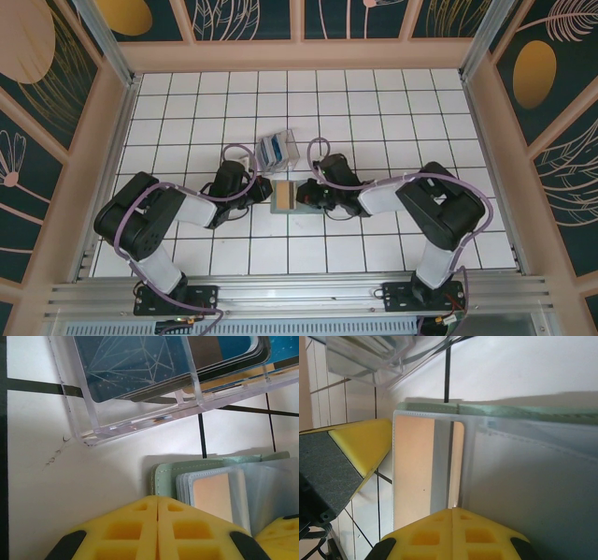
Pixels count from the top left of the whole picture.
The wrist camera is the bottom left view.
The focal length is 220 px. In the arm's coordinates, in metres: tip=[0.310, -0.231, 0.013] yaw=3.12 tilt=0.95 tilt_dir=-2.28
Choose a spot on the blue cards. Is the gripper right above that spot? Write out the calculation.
Blue cards: at (144, 339)
Spot straight below the gripper: (146, 505)
Offset right in the image ≈ -0.028 m
Offset up in the image ≈ 0.054 m
Image right, in the arm's axes = (cos(yaw), sin(yaw)) = (cos(3.12), sin(3.12)) = (-1.000, 0.022)
Image up, in the arm's axes = (-sin(yaw), cos(yaw)) = (-0.022, -1.000)
Move = offset right × image right + offset up × image up = -0.028 × (-1.000, 0.022) + 0.054 × (-0.022, -1.000) = (0.027, -0.055) m
Goal = tip + move = (0.310, -0.231) + (0.027, -0.055) = (0.337, -0.286) m
Length of the move = √(0.027² + (-0.055)²) = 0.061 m
Lined up (within 0.02 m)? 0.061 ≥ 0.02, so no
